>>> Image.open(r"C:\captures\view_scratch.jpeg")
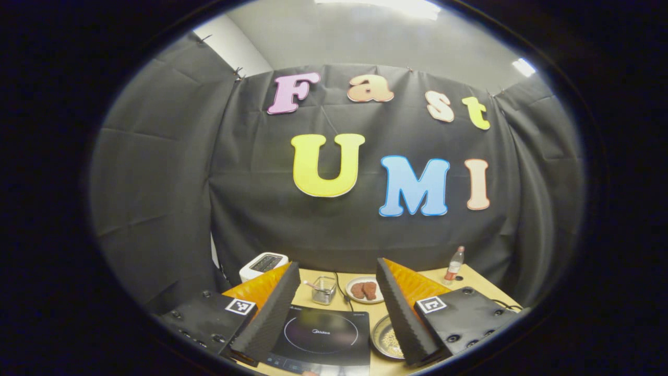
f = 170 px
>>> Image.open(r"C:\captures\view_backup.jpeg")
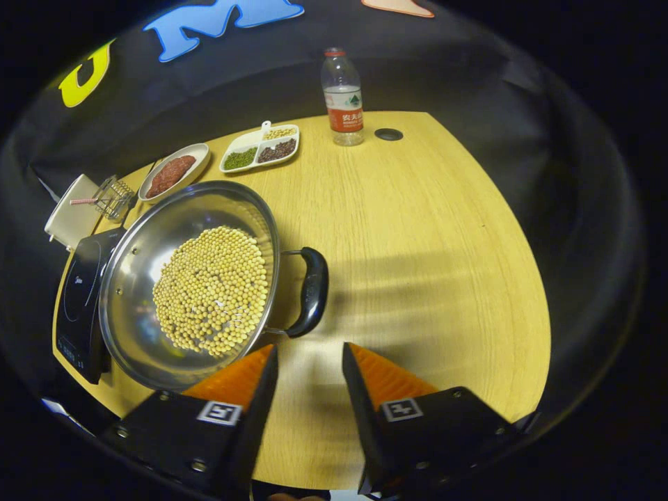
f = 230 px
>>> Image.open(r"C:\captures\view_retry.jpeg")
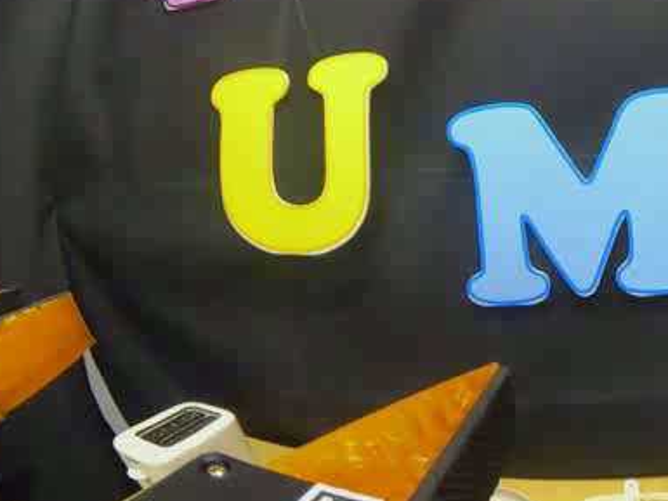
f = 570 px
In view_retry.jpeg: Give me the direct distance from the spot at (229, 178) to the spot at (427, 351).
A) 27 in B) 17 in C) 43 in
B) 17 in
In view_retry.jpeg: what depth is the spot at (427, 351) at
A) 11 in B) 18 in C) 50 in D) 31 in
D) 31 in
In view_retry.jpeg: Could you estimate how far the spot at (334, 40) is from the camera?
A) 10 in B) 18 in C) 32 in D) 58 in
C) 32 in
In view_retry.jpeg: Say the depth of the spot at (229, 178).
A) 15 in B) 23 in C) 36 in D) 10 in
C) 36 in
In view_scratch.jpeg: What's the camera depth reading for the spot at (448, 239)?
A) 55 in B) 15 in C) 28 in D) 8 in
C) 28 in
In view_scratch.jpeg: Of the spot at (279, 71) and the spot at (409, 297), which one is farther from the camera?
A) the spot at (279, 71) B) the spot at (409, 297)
A) the spot at (279, 71)
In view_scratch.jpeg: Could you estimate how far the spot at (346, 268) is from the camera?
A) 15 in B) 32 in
B) 32 in
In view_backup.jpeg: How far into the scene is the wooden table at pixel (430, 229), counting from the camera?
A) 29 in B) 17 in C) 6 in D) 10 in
D) 10 in
